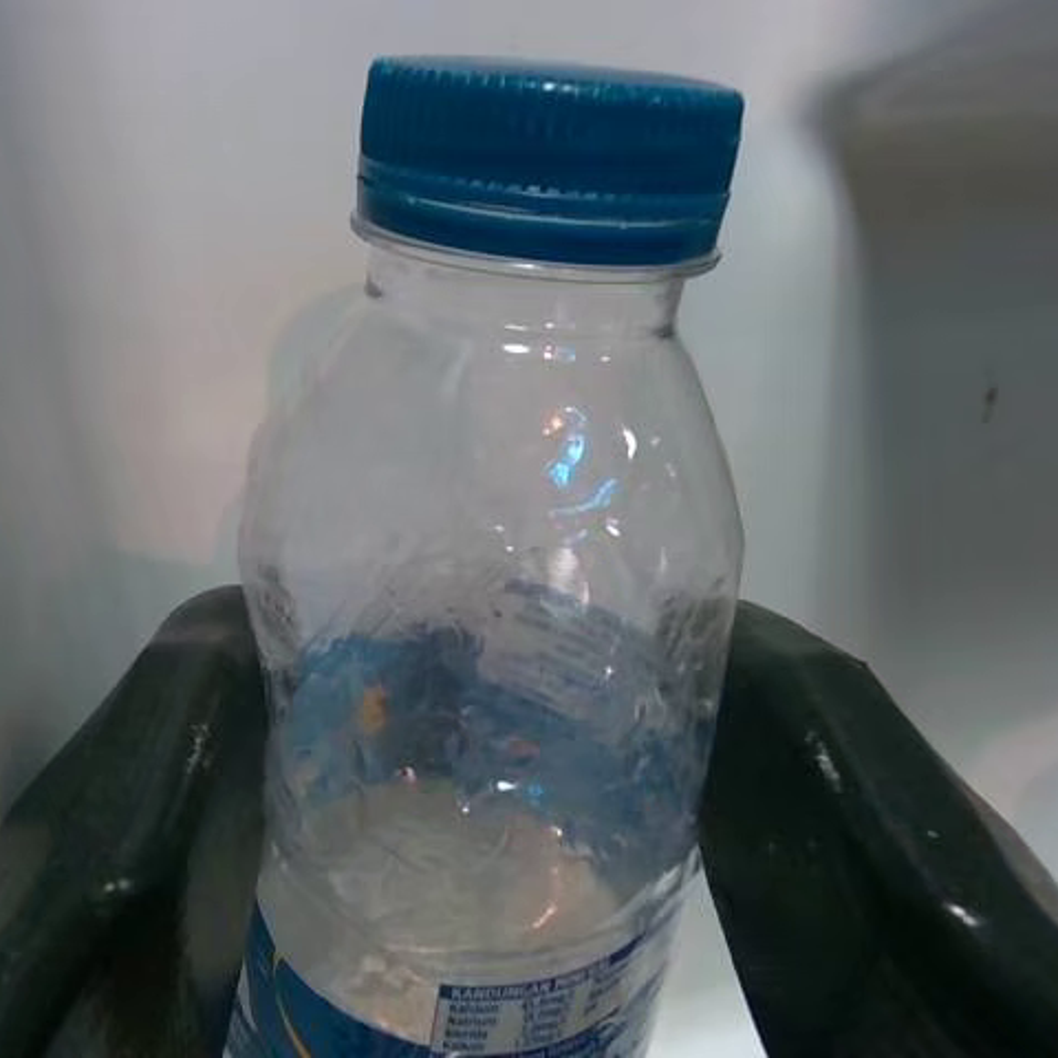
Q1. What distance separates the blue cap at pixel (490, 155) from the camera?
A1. 6 centimeters

